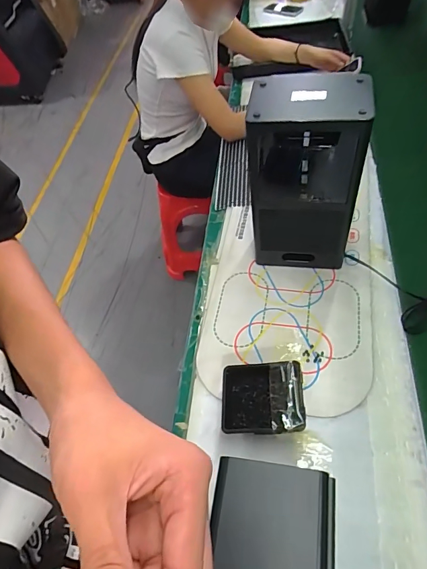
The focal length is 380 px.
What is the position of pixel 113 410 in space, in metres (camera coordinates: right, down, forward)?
(-0.055, 0.069, 0.207)

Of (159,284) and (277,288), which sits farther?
(159,284)

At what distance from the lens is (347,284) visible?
82.1 centimetres

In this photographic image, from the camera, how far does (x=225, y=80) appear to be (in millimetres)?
2280

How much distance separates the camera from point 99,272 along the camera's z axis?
214.7 centimetres

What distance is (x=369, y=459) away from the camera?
2.008 feet

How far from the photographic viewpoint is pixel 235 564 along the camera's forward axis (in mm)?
405

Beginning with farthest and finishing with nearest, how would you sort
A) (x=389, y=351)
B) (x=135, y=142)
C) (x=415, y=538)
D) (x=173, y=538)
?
(x=135, y=142)
(x=389, y=351)
(x=415, y=538)
(x=173, y=538)

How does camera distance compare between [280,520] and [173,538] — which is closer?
[173,538]

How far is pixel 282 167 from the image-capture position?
28.26 inches

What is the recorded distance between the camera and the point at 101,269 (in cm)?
213.8

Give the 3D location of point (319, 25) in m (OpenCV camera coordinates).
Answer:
(0.415, -1.006, 1.522)

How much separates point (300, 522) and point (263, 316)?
437 mm

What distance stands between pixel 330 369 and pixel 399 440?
6.36 inches

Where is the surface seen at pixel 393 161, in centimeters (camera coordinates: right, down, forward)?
(62.5, -42.8, 133.2)

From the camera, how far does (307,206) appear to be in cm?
70.3

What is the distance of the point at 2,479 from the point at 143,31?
4.189 feet

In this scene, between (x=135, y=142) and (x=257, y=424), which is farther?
(x=135, y=142)

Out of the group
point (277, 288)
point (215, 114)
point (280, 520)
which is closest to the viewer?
point (280, 520)

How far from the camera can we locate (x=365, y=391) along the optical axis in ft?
2.215

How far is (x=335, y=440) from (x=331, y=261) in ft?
1.225

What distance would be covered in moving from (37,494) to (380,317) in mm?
691

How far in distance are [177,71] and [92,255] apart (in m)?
1.257
